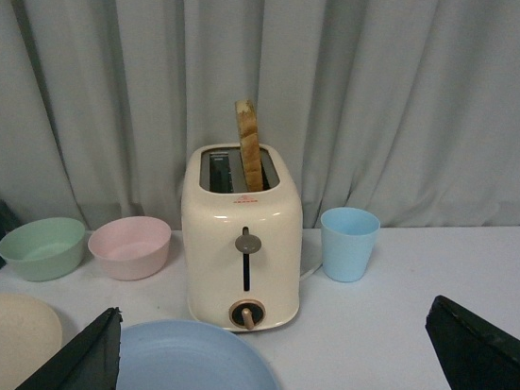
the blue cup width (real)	64 millimetres
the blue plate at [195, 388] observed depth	370 millimetres
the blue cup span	101 millimetres
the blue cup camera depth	479 millimetres
